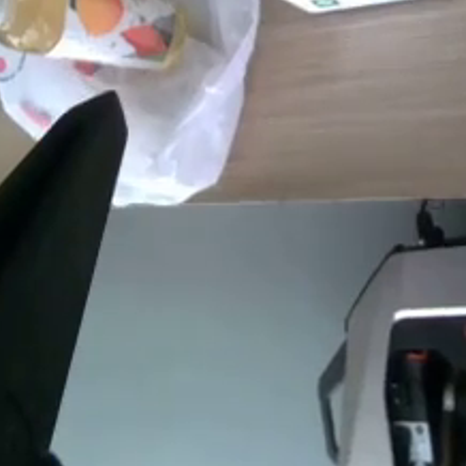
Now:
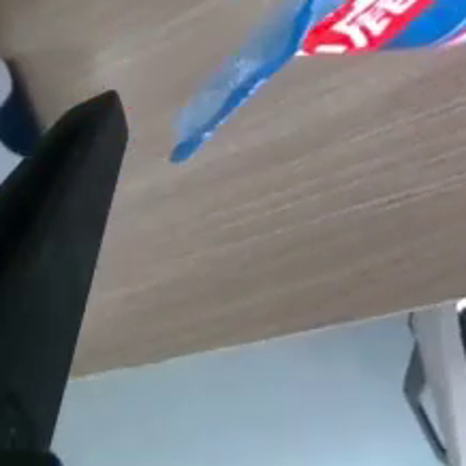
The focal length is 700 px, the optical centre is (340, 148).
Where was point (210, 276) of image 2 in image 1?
out of view
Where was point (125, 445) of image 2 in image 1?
[108, 376]
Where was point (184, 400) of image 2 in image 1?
[196, 346]
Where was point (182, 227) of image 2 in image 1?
out of view
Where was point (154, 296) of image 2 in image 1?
out of view
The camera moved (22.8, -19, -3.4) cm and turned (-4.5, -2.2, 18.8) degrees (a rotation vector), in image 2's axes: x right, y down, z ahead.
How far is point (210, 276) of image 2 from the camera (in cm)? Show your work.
Same point in image 1: out of view, so can't triangulate
Depth ≈ 43.0 cm
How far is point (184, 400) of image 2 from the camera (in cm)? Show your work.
Same point in image 1: (196, 346)
Lens distortion: small
Corrected for the turn = (196, 346) rotated by (4.5, 2.2, -18.8) degrees = (287, 318)
Shift in x = 287 − 184 = 103 px
Pixels from centre = 287 − 340 = -53 px
Depth = (focal length × move right − pixels from centre × move ahead) ÷ shift = (700 × 22.8 − (-53) × (-3.4)) ÷ 103 = (15960 − 180.2) ÷ 103 = 15779.8 ÷ 103 = 153.2 cm
